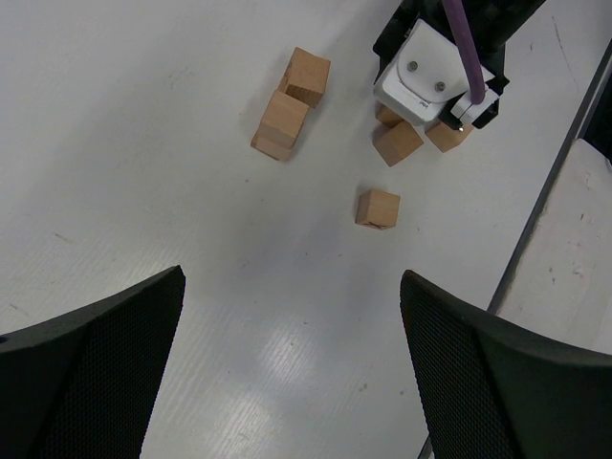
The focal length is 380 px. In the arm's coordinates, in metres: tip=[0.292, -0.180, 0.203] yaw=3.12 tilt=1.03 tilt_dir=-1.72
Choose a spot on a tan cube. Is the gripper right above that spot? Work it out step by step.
Tan cube: pixel (304, 78)
Going straight down, the gripper lands at: (254, 279)
Gap right in the picture ~ 0.028 m
Gap up in the picture ~ 0.156 m
Picture right, in the arm's axes = (cos(yaw), sin(yaw)) = (cos(3.12), sin(3.12)) = (-1.000, 0.022)
Picture up, in the arm's axes = (-sin(yaw), cos(yaw)) = (-0.022, -1.000)
Move = gap right * picture right + gap up * picture up = 0.028 * (-1.000, 0.022) + 0.156 * (-0.022, -1.000) = (-0.031, -0.155) m
New position = tip + move = (0.292, -0.180) + (-0.031, -0.155) = (0.261, -0.335) m
Length of the move = sqrt((-0.031)**2 + (-0.155)**2) = 0.158 m
Lined up (within 0.02 m)? 0.158 >= 0.02, so no
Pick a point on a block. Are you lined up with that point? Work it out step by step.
Block: pixel (379, 206)
Going straight down, the gripper lands at: (254, 279)
Gap right in the picture ~ 0.110 m
Gap up in the picture ~ 0.068 m
Picture right, in the arm's axes = (cos(yaw), sin(yaw)) = (cos(3.12), sin(3.12)) = (-1.000, 0.022)
Picture up, in the arm's axes = (-sin(yaw), cos(yaw)) = (-0.022, -1.000)
Move = gap right * picture right + gap up * picture up = 0.110 * (-1.000, 0.022) + 0.068 * (-0.022, -1.000) = (-0.111, -0.066) m
New position = tip + move = (0.292, -0.180) + (-0.111, -0.066) = (0.181, -0.246) m
Length of the move = sqrt((-0.111)**2 + (-0.066)**2) = 0.129 m
Lined up (within 0.02 m)? 0.129 >= 0.02, so no
